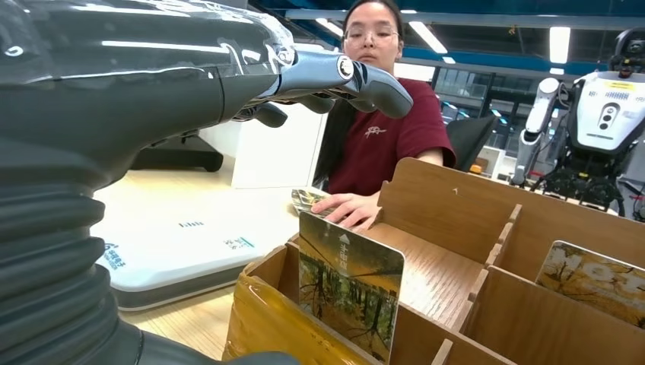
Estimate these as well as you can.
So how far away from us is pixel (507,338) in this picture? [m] 0.171 m
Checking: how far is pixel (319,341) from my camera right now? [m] 0.142 m
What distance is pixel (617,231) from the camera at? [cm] 20.1 cm
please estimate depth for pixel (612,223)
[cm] 20.2 cm
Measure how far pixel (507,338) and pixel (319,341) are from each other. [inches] 4.1 in
